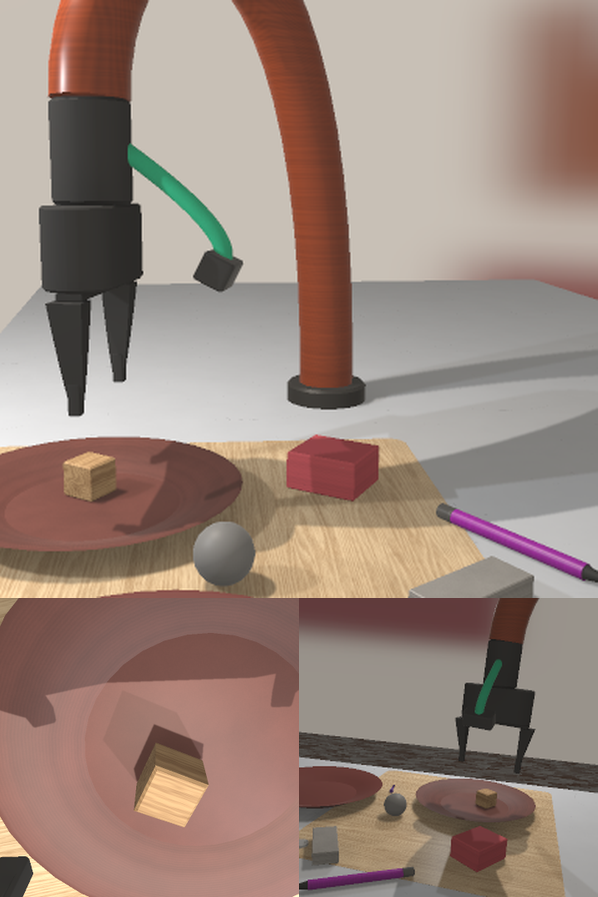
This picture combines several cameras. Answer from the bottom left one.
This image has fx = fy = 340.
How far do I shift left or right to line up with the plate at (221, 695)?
Probably 26 mm to the right.
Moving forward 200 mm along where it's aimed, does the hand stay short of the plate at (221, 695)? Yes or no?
No.
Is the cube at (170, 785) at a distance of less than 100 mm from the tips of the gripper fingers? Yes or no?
Yes.
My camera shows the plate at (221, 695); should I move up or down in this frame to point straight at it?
Up.
